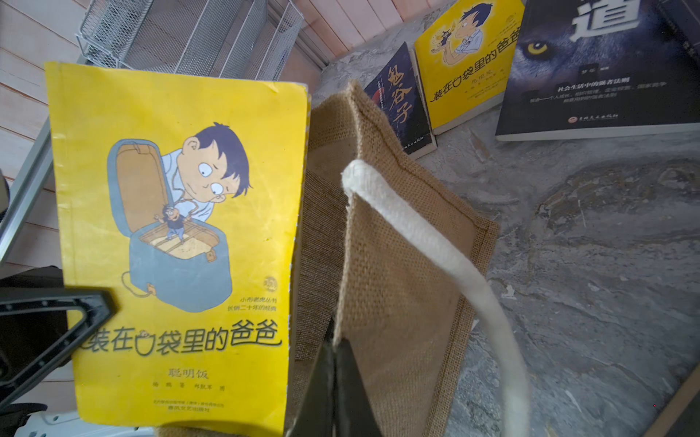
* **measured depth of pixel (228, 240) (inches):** 6
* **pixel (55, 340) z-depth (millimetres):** 147
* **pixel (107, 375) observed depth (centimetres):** 15
